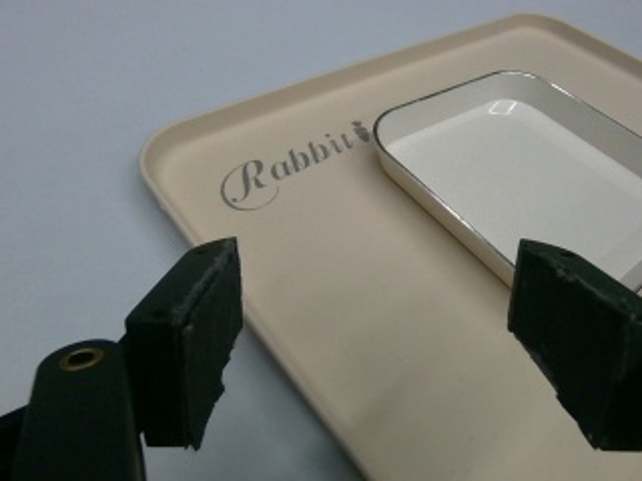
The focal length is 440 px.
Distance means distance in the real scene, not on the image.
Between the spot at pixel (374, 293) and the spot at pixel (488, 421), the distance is 7 cm.
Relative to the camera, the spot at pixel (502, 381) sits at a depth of 17 cm.
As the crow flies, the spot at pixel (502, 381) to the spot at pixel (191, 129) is 20 cm.
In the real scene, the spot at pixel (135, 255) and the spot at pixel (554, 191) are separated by 23 cm, point to point.
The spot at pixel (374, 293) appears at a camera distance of 19 cm.
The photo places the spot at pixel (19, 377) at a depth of 16 cm.
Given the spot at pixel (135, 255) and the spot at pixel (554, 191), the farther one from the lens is the spot at pixel (554, 191).
